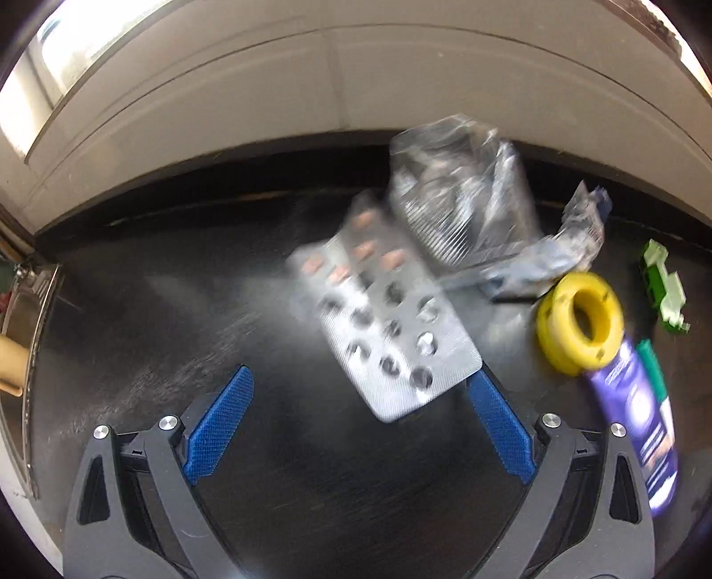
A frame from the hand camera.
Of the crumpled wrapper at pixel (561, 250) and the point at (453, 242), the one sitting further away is the crumpled wrapper at pixel (561, 250).
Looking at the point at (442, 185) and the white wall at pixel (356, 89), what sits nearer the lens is the point at (442, 185).
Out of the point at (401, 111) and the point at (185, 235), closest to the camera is the point at (401, 111).
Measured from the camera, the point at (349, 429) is 11.9 cm away.
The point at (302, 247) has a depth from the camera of 16.9 cm.
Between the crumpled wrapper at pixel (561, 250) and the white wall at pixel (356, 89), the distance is 15.4 cm.
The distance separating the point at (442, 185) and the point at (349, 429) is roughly 11.7 cm.
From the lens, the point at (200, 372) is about 13.9 cm away.
